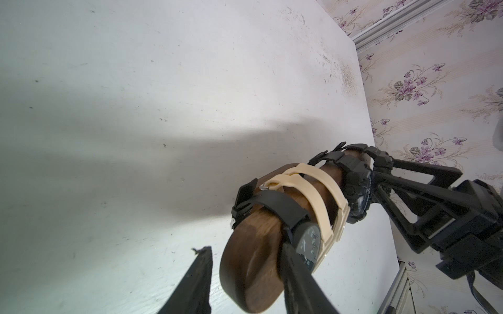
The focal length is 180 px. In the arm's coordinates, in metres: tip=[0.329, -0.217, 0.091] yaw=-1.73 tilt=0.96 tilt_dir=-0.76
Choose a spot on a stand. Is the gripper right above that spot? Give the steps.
Stand: pixel (250, 272)
Where the gripper would land: (248, 254)
Offset right in the picture ≈ -0.001 m
Offset up in the picture ≈ -0.007 m
Picture right, in the arm's axes = (cos(yaw), sin(yaw)) = (cos(-1.73), sin(-1.73)) = (-0.159, -0.987)
Picture up, in the arm's axes = (-sin(yaw), cos(yaw)) = (0.987, -0.159)
Move = offset right * picture right + offset up * picture up = -0.001 * (-0.159, -0.987) + (-0.007) * (0.987, -0.159) = (-0.007, 0.002) m
New position = tip + move = (0.329, -0.217) + (-0.007, 0.002) = (0.322, -0.215) m
Distance to move = sqrt((-0.007)^2 + 0.002^2) = 0.007 m
Lined up (within 0.02 m)? 0.007 < 0.02, so yes
